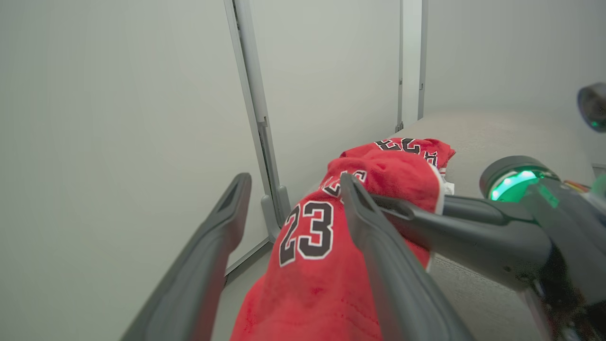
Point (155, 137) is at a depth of 52.7cm.
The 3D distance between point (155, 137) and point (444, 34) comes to 126.5cm.
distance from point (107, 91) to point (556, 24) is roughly 141.1cm
